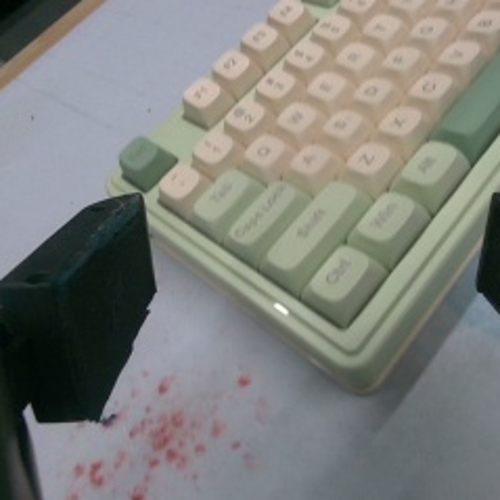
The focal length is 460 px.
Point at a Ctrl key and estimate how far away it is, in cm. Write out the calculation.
Pixel: (344, 285)
Opposite edges: (323, 312), (365, 255)
Size in pixels = √((365 - 323)² + (312 - 255)²) = 71 px
Physical size ≈ 2.1 cm
Depth = focal length · physical size / size in pixels = 460 · 2.1 / 71 = 13.6 cm
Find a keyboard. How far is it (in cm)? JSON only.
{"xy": [383, 109], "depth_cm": 16.8}
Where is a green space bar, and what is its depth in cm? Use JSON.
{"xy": [473, 122], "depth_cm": 15.0}
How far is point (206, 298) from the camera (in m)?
0.18
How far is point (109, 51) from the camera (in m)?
0.33
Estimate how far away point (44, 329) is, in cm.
7.1
